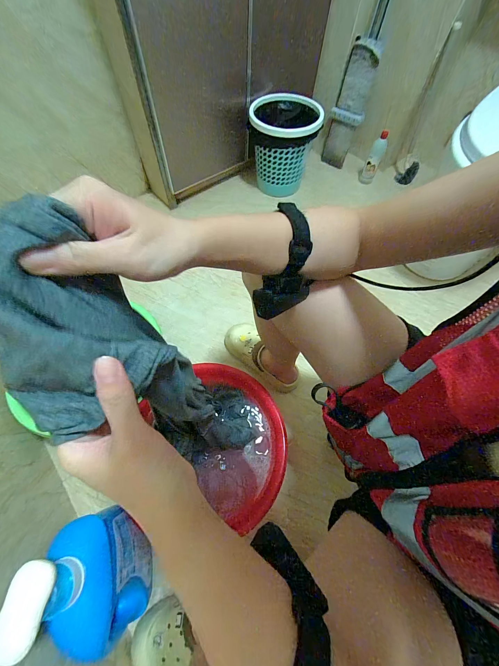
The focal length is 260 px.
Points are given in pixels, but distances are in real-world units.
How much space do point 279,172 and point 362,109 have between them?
1.360 ft

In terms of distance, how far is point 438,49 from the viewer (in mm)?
859

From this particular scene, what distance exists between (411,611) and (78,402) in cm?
40.0

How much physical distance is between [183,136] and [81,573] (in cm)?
127.6

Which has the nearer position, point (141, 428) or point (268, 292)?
point (141, 428)

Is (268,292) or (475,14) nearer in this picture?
(268,292)

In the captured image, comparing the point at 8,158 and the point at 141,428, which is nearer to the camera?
the point at 141,428

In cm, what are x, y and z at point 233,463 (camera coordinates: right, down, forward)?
(-3.5, 29.1, 58.5)

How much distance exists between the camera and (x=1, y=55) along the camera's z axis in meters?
0.606

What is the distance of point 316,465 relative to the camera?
67.0 centimetres

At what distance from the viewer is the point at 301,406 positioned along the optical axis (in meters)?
0.726

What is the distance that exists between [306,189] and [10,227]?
1365mm

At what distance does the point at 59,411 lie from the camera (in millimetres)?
170

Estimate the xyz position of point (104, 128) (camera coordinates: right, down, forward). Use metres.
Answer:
(-0.482, -0.678, 0.868)

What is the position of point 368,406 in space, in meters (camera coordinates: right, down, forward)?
(0.182, 0.113, 0.401)

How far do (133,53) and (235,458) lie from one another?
105.6 cm

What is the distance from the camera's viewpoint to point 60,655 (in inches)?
14.41

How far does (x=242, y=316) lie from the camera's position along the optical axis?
85.0 centimetres

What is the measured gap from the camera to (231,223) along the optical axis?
233 mm

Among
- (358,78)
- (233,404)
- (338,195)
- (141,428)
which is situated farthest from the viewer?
(338,195)

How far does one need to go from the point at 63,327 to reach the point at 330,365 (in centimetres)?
37.3

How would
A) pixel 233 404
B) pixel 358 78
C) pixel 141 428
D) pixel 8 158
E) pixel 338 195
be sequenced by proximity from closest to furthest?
pixel 141 428
pixel 233 404
pixel 8 158
pixel 358 78
pixel 338 195

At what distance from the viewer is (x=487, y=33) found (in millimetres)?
899
